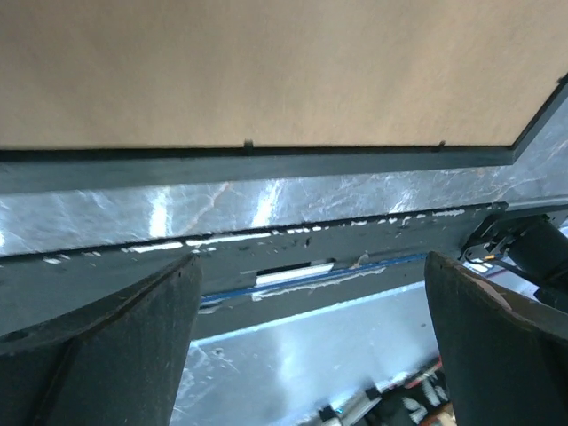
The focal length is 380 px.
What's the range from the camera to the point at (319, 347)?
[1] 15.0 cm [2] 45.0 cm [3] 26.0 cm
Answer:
[2] 45.0 cm
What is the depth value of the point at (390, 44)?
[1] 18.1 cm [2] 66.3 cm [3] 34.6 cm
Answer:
[1] 18.1 cm
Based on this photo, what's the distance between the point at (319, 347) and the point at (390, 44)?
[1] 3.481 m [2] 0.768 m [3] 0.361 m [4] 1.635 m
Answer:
[3] 0.361 m
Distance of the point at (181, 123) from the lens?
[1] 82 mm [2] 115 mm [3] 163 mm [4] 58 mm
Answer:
[3] 163 mm
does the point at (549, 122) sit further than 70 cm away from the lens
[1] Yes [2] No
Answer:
[2] No
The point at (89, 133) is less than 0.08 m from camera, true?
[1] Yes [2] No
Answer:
[2] No
